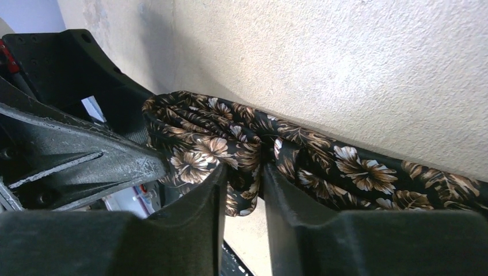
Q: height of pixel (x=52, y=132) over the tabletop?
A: 9.2 cm
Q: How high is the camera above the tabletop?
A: 9.4 cm
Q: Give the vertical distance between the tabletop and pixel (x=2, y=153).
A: 11.5 cm
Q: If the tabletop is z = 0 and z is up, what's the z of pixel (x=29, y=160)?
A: 10.7 cm
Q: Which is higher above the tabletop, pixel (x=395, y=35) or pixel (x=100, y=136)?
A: pixel (x=100, y=136)
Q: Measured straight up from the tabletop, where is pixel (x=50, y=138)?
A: 9.4 cm
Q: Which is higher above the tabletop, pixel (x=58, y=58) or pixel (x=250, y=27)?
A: pixel (x=58, y=58)
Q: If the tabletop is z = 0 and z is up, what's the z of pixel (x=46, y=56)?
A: 7.5 cm
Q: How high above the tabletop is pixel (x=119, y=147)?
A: 6.9 cm
